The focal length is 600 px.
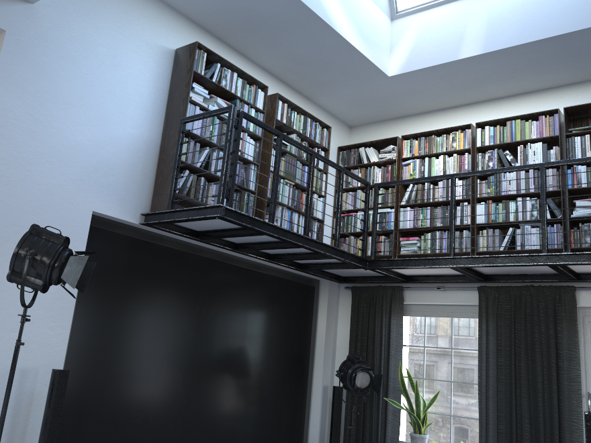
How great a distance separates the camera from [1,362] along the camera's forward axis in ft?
13.3

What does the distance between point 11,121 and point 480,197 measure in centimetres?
456

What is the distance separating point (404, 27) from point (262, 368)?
401cm

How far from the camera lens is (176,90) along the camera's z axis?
532 cm

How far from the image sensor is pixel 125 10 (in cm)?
506

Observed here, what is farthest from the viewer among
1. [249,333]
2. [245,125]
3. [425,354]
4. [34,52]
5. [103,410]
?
[425,354]

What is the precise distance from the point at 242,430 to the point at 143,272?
2019mm

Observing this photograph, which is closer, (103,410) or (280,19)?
(103,410)

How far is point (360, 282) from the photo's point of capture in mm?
7245

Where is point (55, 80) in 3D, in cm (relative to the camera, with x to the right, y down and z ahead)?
(-185, -109, 448)

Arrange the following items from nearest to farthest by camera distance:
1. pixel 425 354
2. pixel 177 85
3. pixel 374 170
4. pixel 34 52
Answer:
pixel 34 52, pixel 177 85, pixel 425 354, pixel 374 170

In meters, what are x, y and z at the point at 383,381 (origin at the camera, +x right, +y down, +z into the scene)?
(0.97, 1.75, 6.67)

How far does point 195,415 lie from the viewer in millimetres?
5569

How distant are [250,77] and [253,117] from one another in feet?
3.88

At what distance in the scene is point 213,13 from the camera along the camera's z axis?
5529mm

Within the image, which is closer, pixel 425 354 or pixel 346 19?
pixel 346 19

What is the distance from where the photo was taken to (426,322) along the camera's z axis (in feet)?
22.4

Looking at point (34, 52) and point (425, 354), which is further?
point (425, 354)

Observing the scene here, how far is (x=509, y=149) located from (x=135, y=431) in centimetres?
466

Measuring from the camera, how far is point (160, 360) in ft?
17.3

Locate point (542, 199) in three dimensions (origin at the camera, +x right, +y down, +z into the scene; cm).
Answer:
(218, -19, 530)

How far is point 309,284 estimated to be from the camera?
23.5ft

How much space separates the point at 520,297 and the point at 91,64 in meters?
4.60
